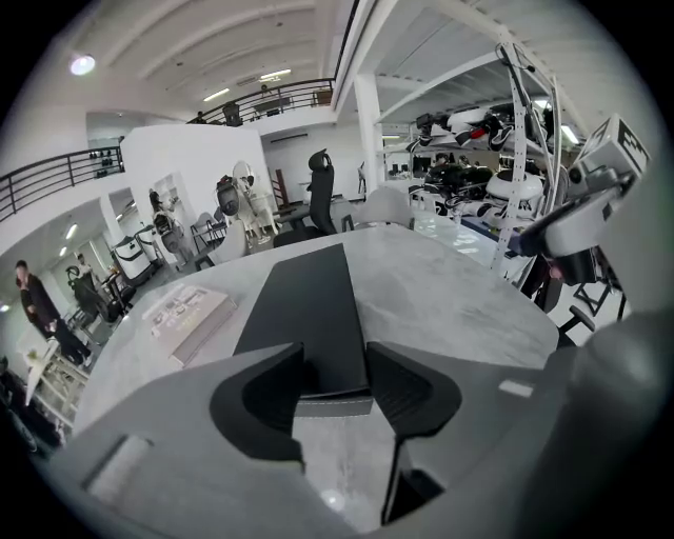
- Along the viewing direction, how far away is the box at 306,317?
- 0.13 m
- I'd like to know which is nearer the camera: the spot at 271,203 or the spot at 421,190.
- The spot at 421,190
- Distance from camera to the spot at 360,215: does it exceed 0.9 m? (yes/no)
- Yes
